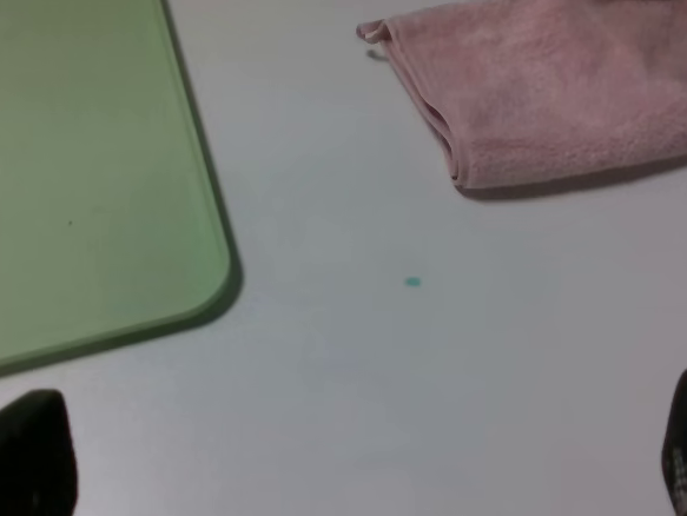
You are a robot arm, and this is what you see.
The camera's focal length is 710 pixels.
Input: Which is farther away in this picture, the spot at [45, 196] or the spot at [319, 67]?
(1) the spot at [45, 196]
(2) the spot at [319, 67]
Output: 2
Input: The spot at [143, 335]: more than 51cm from the lens or not?
(1) Yes
(2) No
Output: 2
Input: The spot at [45, 196] from the spot at [339, 436], distance?
(1) 11.6cm
(2) 8.1cm
(3) 16.6cm
(4) 23.7cm
Output: 4
Input: Which one is farther, camera-wise: the spot at [249, 236] or the spot at [339, 436]?
(1) the spot at [249, 236]
(2) the spot at [339, 436]
Output: 1
Input: From the camera, how far is the spot at [543, 414]?
(1) 38.2cm
(2) 9.2cm
(3) 18.8cm
Output: 1
Input: Work out how far the spot at [405, 139] is from the camera's viewpoint.
(1) 48.3cm
(2) 102.6cm
Output: 1
